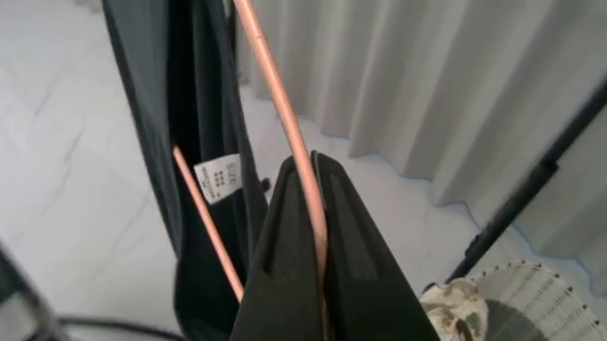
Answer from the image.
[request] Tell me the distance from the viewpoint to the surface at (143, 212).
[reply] 4.4 feet
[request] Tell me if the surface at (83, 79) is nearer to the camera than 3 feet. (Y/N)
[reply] N
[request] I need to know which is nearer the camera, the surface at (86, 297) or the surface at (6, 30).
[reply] the surface at (86, 297)
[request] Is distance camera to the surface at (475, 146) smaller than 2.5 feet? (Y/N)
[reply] N
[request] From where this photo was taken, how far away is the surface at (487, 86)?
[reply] 3.9 feet
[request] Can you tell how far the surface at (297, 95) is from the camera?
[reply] 5.6 feet
